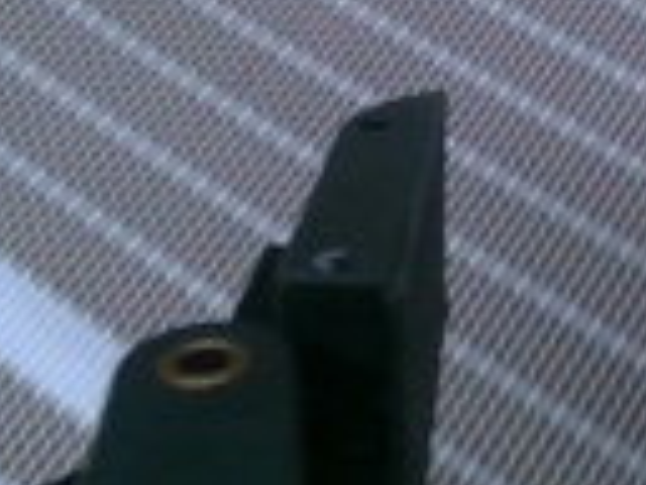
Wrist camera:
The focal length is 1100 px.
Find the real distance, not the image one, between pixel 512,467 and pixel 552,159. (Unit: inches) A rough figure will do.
approx. 2 inches
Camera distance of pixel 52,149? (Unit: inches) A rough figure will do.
approx. 7 inches
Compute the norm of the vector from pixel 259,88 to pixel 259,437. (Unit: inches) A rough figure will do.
approx. 5 inches
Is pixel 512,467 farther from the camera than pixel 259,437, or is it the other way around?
pixel 512,467
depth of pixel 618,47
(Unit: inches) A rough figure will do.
approx. 7 inches
